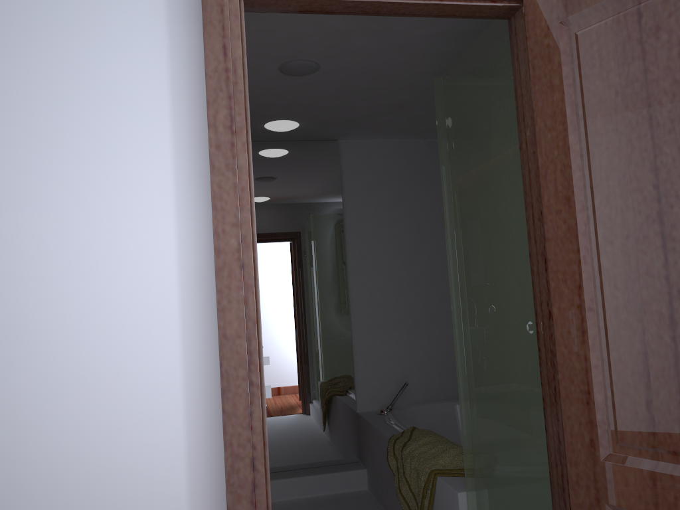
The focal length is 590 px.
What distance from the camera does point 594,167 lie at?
128 cm

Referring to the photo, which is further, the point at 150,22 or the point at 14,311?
the point at 150,22

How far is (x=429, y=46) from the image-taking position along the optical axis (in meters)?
2.66

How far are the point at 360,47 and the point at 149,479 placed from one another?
203cm

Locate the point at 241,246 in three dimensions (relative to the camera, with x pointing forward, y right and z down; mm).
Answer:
(1244, -208, -18)

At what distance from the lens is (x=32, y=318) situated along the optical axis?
47.3 inches

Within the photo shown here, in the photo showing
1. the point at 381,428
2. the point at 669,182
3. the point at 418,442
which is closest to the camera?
the point at 669,182

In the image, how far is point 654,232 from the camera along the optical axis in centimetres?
118

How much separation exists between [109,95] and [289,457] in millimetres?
3064

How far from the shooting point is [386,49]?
2661 millimetres

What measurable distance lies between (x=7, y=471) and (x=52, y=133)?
0.69 metres

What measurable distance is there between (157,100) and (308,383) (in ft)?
9.44

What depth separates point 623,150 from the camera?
1227mm

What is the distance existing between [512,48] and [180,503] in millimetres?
1382

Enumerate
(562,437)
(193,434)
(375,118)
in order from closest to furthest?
(193,434) < (562,437) < (375,118)

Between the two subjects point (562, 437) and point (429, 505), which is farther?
point (429, 505)

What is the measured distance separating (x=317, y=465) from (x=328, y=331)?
2.87 feet

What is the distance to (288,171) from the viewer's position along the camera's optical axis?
13.1 feet

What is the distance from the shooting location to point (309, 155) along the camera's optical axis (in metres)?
4.04

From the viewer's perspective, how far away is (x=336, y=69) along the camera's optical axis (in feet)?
9.35

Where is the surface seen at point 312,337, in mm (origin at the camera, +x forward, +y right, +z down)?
(3935, -184, 548)

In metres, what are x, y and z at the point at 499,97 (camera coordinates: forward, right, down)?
(1.88, 0.51, -0.50)

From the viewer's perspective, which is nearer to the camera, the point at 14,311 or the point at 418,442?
the point at 14,311
